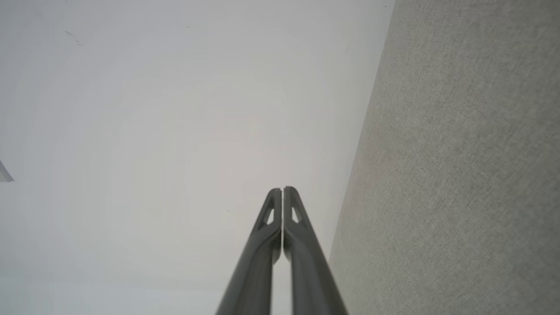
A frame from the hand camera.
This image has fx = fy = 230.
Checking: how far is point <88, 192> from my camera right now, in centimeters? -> 63 centimeters
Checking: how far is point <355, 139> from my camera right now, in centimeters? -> 60 centimeters
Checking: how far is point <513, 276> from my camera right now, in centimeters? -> 13 centimeters
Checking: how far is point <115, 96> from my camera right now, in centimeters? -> 51 centimeters
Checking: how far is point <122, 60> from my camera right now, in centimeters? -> 48 centimeters
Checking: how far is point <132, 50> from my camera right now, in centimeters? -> 47 centimeters
